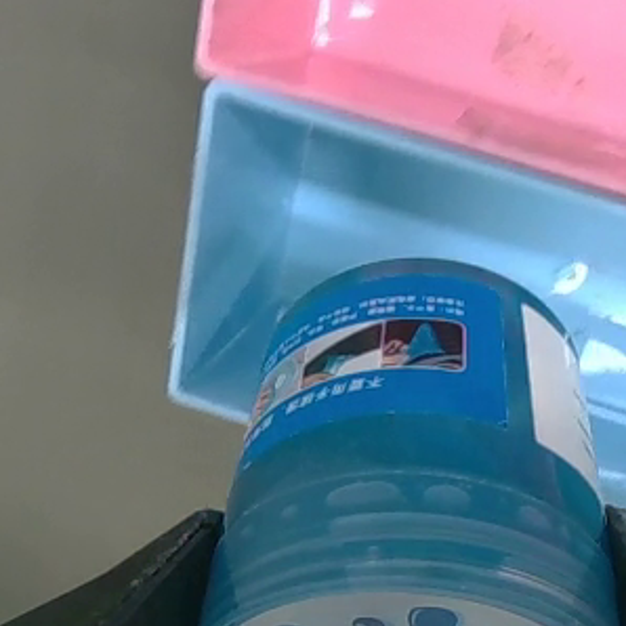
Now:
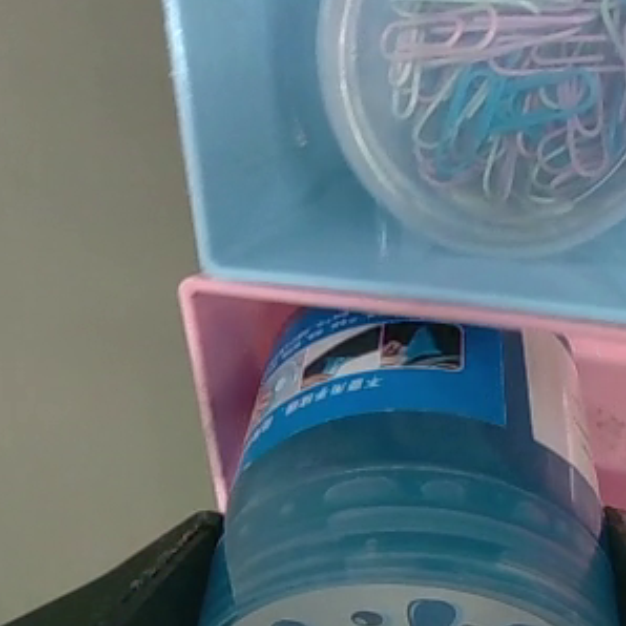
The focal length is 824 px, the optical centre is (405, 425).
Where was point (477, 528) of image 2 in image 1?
moved
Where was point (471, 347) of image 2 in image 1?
moved
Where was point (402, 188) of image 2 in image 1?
out of view
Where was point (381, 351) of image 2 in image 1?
moved
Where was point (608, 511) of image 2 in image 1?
on the gripper
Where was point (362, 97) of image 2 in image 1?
out of view
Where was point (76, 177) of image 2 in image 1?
out of view
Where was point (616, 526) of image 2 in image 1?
on the gripper
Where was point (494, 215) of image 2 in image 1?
out of view
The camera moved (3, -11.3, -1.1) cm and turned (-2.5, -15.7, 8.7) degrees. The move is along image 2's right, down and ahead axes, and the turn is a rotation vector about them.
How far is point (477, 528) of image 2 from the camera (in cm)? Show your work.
In image 1: it moved, so can't triangulate
Estimated depth ≈ 10.1 cm
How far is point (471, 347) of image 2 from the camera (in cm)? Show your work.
In image 1: it moved, so can't triangulate
Estimated depth ≈ 12.8 cm
